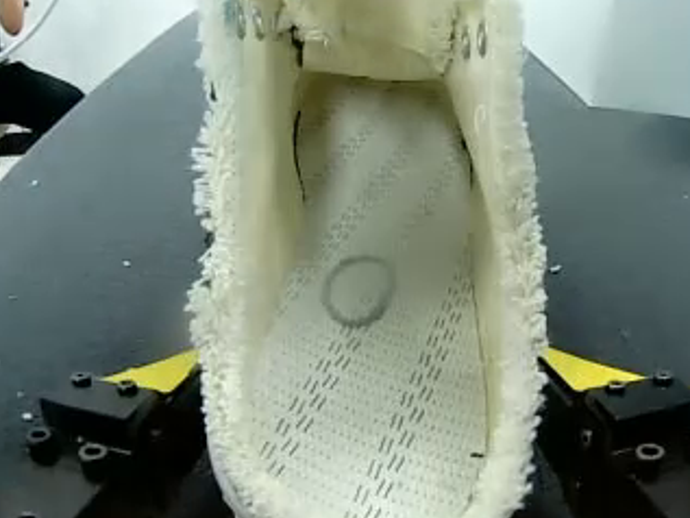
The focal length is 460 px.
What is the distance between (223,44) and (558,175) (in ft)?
0.62

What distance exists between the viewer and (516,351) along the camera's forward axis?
8.4 cm

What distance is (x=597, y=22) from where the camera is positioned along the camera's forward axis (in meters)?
0.26

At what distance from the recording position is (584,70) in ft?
0.96

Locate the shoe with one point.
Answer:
(364, 307)

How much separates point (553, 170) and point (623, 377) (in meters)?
0.17

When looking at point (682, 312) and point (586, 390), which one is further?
point (682, 312)

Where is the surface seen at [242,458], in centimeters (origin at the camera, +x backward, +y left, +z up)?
(-7.7, 1.9, -3.7)

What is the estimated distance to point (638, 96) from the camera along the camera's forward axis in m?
0.28

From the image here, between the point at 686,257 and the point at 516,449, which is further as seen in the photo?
the point at 686,257

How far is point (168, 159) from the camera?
0.22 meters

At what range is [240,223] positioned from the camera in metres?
0.10

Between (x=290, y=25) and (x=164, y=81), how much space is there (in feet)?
0.67

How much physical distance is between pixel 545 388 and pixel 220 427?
66 mm

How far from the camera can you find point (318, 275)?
0.15 meters

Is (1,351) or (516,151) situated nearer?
(516,151)

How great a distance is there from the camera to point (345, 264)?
153 millimetres

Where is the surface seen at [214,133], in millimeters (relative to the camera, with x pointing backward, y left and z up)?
(-97, 30, 27)
